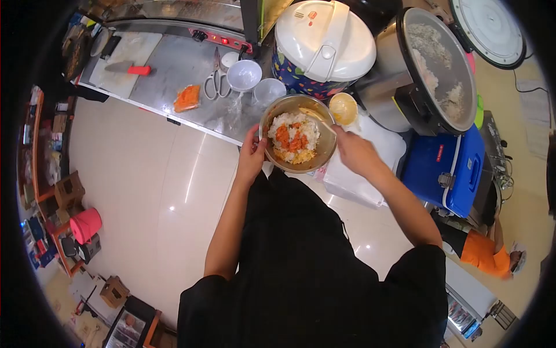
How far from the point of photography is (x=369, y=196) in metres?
0.57

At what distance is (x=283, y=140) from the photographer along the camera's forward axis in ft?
1.60

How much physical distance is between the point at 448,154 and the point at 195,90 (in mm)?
945

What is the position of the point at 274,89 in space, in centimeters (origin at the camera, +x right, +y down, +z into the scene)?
(-5.1, -26.2, 50.8)

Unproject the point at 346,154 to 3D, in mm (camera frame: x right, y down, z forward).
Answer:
(119, -43, 372)

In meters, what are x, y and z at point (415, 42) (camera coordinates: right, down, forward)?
(0.448, -0.475, 0.385)

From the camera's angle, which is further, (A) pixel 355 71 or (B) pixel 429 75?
(B) pixel 429 75

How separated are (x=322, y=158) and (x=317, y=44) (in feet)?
1.02

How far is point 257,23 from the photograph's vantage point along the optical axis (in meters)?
0.29

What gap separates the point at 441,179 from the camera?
1.337 feet

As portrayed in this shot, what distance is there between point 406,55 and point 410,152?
0.44 metres

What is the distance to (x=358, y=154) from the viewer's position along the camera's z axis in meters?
0.36

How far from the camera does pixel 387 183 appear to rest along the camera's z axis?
33.8cm

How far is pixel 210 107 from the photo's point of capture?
0.48 metres

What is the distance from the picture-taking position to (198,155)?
12.122ft

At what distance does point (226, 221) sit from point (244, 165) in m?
0.13

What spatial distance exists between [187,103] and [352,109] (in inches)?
20.32

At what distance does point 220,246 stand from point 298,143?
33.0cm

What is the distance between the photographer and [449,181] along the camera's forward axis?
383mm
